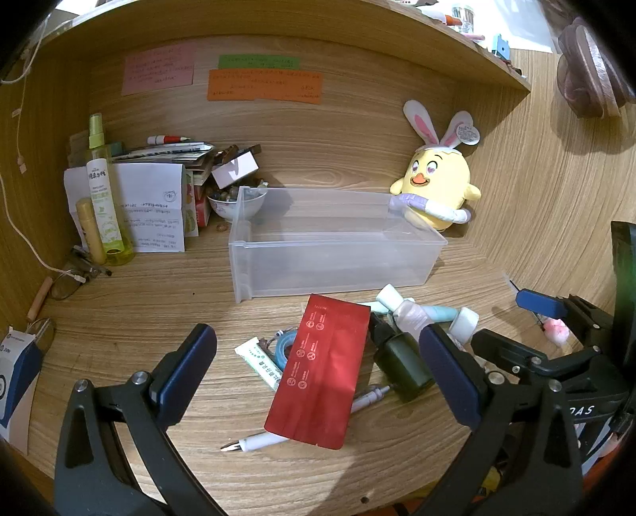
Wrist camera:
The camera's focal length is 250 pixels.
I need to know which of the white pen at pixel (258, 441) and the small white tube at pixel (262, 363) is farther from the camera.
the small white tube
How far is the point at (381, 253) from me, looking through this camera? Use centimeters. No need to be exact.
27 centimeters
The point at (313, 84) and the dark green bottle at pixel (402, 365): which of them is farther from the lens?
the point at (313, 84)
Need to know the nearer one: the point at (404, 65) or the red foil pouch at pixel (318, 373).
the red foil pouch at pixel (318, 373)
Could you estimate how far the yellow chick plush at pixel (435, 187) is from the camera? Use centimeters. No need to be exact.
40 centimeters
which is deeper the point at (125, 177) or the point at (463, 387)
the point at (125, 177)
